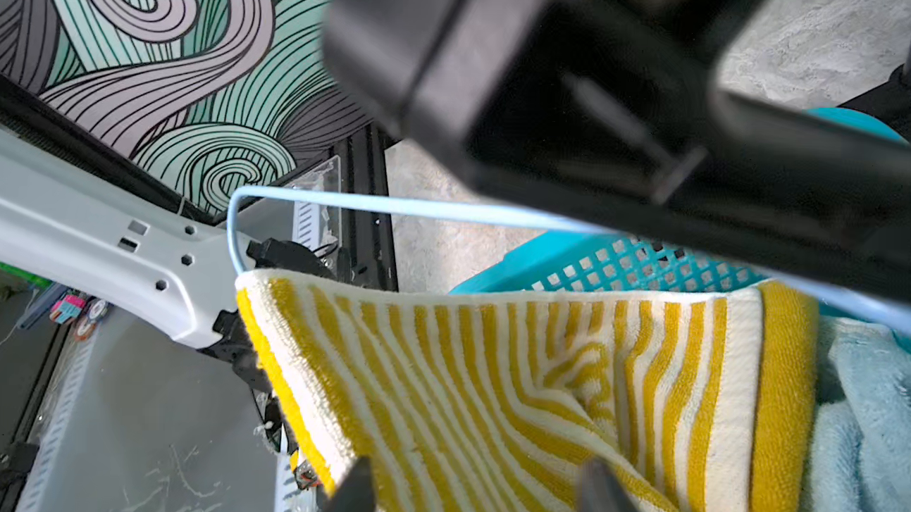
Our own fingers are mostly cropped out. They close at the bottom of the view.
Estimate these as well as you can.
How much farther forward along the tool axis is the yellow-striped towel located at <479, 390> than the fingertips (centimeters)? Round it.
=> 8 centimeters
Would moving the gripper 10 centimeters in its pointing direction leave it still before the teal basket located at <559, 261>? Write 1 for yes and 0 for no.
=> 1
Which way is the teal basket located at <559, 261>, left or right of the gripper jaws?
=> right
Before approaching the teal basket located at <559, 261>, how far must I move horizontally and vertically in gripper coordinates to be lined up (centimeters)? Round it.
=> right by 5 centimeters, down by 6 centimeters
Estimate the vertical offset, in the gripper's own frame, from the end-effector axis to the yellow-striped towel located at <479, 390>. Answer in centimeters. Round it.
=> down by 5 centimeters
